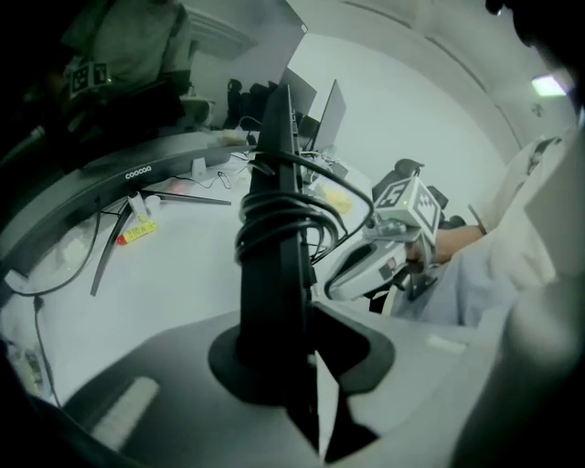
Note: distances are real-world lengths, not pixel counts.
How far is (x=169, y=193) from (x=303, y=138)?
0.78m

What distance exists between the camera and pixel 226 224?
0.28 meters

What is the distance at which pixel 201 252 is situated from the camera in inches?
8.50

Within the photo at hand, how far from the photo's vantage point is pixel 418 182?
134mm

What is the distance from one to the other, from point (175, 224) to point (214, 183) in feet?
0.58

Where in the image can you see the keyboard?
(275, 275)

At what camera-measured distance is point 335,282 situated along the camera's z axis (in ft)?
0.49

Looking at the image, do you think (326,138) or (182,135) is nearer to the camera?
(182,135)

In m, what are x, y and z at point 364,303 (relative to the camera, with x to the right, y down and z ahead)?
(0.164, 0.165, 0.287)

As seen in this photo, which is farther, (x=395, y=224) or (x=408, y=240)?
(x=395, y=224)

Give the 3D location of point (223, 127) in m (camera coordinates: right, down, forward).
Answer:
(-0.146, -0.217, 0.222)

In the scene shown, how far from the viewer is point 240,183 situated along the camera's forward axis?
393 millimetres

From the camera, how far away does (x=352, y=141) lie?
4.018 feet

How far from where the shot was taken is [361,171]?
1343mm

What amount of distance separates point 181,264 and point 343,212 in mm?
492

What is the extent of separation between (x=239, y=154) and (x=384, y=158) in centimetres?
147.0

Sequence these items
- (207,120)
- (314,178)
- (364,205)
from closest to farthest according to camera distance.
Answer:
1. (207,120)
2. (314,178)
3. (364,205)

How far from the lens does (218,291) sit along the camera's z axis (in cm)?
18.9
